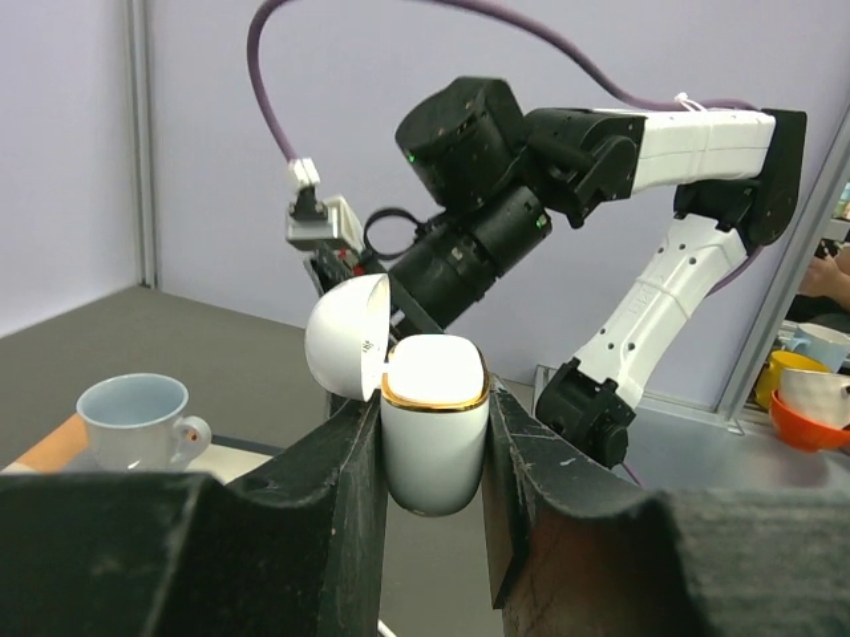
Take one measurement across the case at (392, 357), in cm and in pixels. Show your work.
Physical size: about 5.6 cm
Endpoints: (343, 283), (477, 487)
Apparent size = sqrt((477 - 343)^2 + (487 - 283)^2) = 244 px
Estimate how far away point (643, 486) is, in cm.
61.5
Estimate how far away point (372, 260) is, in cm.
33.0
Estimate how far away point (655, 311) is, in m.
0.493
